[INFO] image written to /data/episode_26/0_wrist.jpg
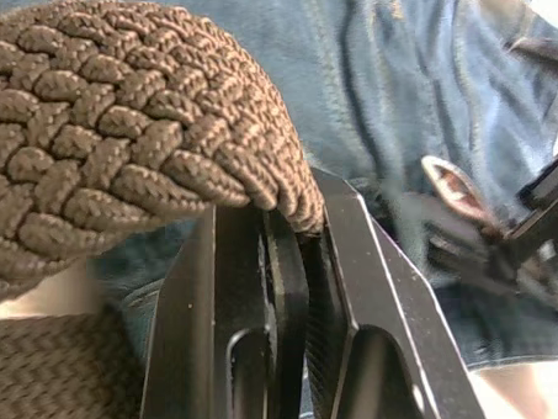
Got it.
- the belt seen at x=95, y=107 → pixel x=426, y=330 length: 4.8 centimetres
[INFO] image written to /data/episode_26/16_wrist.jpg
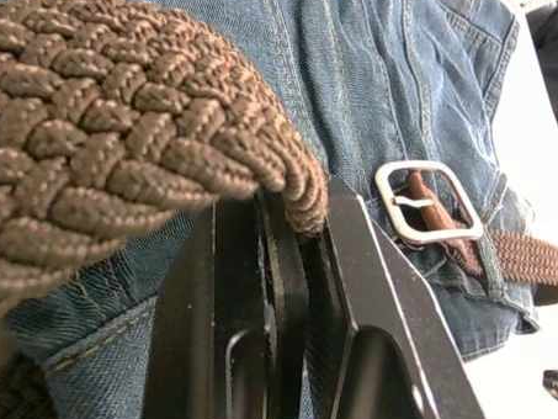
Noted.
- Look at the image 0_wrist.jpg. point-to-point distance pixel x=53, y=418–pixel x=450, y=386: 9.9 centimetres
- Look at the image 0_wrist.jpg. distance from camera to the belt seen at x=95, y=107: 5.5 centimetres
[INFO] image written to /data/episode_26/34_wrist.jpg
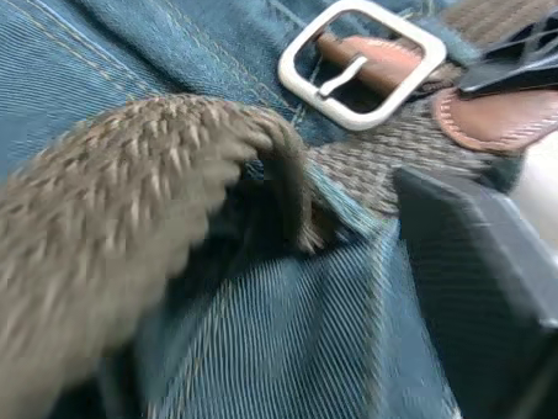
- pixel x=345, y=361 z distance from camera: 10.3 centimetres
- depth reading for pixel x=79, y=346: 6.7 centimetres
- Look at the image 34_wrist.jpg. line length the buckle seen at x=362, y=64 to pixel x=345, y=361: 10.4 centimetres
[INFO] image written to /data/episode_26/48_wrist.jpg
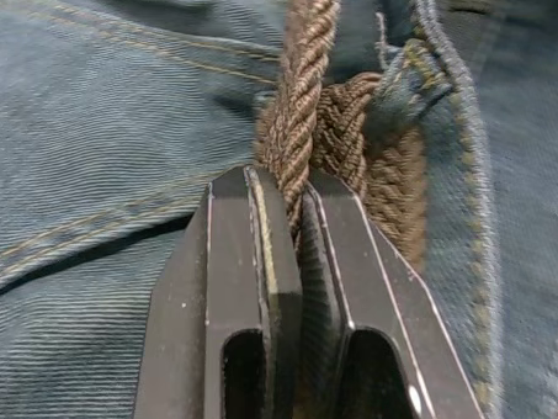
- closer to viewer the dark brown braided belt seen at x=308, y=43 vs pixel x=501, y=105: the dark brown braided belt seen at x=308, y=43
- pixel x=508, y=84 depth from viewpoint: 14.5 centimetres
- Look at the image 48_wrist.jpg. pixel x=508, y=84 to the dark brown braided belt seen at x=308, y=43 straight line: 8.7 centimetres
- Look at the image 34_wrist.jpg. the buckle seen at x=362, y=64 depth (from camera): 16.7 centimetres
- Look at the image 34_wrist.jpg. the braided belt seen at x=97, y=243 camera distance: 7.5 centimetres
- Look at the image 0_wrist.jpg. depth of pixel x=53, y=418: 11.7 centimetres
